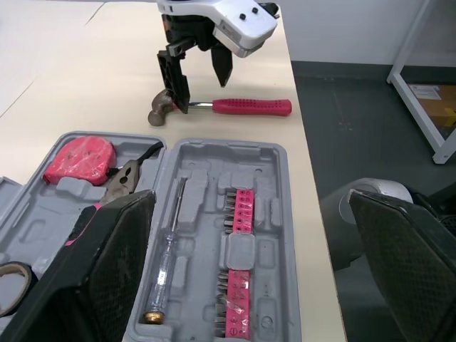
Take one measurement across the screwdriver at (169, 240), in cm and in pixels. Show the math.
Real size ≈ 12.9 cm
Edge pixels: (152, 323), (183, 178)
Size in pixels = √((183 − 152)² + (323 − 178)²) = 148 px
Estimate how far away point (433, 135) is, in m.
1.27
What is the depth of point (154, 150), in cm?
29.6
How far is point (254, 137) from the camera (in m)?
0.33
